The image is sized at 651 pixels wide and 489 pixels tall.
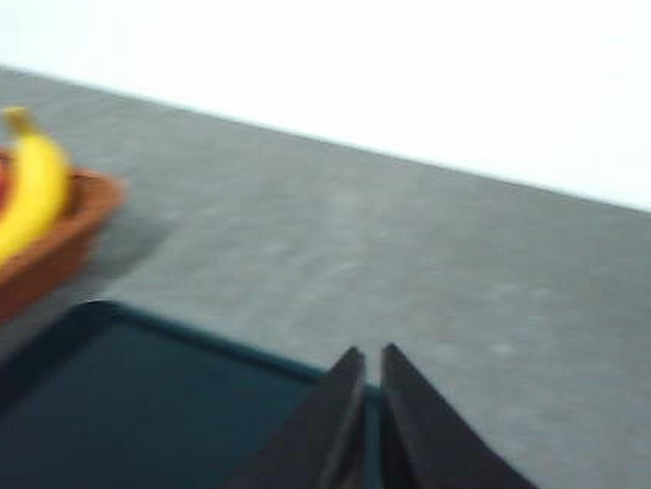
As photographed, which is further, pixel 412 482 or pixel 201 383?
pixel 201 383

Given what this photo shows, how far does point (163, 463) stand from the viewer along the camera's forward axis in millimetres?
421

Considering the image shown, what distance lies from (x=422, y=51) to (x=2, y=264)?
44.1 cm

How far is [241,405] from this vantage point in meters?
0.461

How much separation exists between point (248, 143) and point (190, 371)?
1.217 ft

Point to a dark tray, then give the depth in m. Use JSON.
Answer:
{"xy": [111, 428], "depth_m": 0.443}

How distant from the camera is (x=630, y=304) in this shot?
0.565m

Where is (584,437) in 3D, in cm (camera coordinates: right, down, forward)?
(16.8, 12.5, 44.7)

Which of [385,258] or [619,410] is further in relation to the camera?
[385,258]

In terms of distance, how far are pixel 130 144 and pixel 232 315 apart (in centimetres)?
32.5

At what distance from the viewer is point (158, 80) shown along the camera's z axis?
33.88 inches

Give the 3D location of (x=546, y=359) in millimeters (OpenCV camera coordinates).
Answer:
(163, 85, 507)

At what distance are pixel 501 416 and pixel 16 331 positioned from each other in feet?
1.137

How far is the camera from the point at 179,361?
1.617ft

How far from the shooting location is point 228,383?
47.5 cm

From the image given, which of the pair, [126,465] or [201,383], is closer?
[126,465]

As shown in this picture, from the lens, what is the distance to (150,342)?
0.509 meters

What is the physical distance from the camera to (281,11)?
0.746 metres
